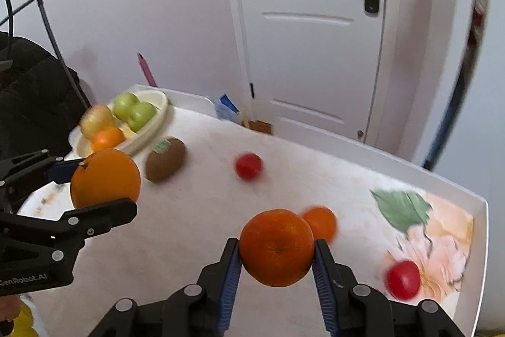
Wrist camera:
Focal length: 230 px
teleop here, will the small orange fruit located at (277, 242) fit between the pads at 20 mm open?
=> Nope
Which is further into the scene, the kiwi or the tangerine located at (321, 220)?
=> the kiwi
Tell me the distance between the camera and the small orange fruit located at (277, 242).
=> 102 mm.
